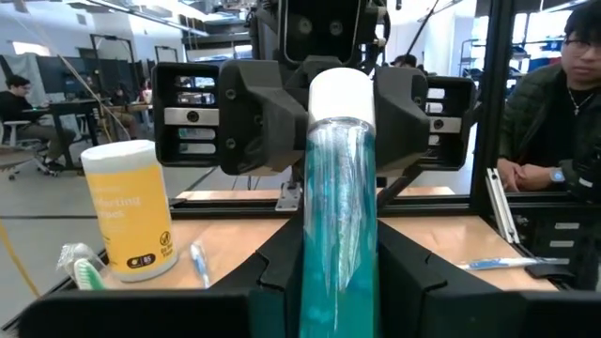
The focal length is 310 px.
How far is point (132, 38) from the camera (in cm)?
498.6
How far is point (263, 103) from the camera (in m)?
0.121
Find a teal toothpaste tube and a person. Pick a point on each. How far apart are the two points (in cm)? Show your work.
Teal toothpaste tube: pixel (338, 207), depth: about 7.9 cm
Person: pixel (554, 103), depth: about 110.3 cm
Offset in the image plane: about 95.0 cm
Depth offset = 110.3 - 7.9 = 102.4 cm
Straight-line distance = sqrt(offset in the image plane^2 + depth offset^2) = sqrt(95.0^2 + 102.4^2) = 139.7 cm
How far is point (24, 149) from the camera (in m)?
4.049
